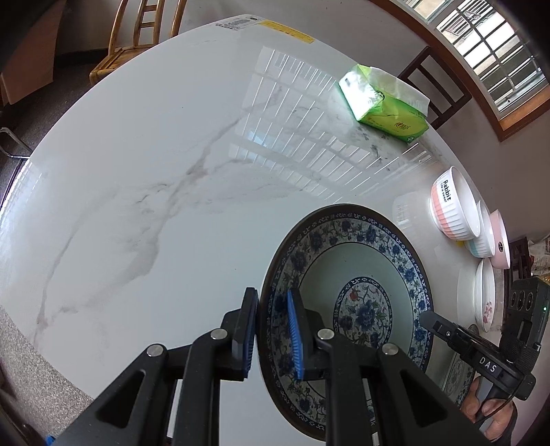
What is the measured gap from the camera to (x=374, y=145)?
24.2 cm

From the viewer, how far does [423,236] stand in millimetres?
229

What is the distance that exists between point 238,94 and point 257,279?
193 mm

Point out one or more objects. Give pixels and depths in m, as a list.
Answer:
- marble table (137, 206): 0.131 m
- blue-and-white floral plate (357, 302): 0.159 m

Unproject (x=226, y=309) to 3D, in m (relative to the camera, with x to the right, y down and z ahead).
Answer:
(-0.030, 0.049, 0.134)

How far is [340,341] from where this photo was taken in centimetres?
7.3

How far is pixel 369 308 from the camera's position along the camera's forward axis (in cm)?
16.2

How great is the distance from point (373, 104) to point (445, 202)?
0.530 feet

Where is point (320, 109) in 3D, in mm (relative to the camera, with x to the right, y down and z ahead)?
(63, -161, 226)

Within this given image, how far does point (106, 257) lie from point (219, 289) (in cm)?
8.7

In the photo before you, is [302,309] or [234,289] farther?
[234,289]

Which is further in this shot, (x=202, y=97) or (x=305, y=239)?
(x=202, y=97)

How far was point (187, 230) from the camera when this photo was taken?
0.458 ft

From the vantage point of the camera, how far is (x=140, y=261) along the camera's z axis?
0.123m

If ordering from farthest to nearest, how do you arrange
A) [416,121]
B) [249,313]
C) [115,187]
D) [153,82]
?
[416,121], [153,82], [115,187], [249,313]

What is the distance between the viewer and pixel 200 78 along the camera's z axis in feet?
0.598

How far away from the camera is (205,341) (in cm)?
7.2
